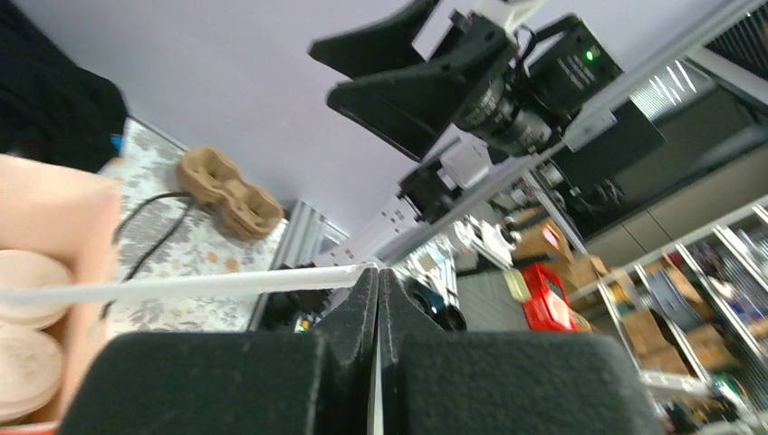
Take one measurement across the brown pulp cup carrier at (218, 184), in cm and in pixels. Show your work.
Actual size: about 21.1 cm
Endpoints: (184, 155), (271, 231)
Apparent size = sqrt((271 - 184)^2 + (231 - 155)^2) = 116 px
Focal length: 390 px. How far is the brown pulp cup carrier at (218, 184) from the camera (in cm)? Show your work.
Depth = focal length * actual size / apparent size = 390 * 21.1 / 116 = 70.9 cm
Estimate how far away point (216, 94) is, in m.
0.809
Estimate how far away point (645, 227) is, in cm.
387.0
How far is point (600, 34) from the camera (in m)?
0.676
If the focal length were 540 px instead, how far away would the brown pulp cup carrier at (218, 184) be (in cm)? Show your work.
Depth = focal length * actual size / apparent size = 540 * 21.1 / 116 = 98.2 cm
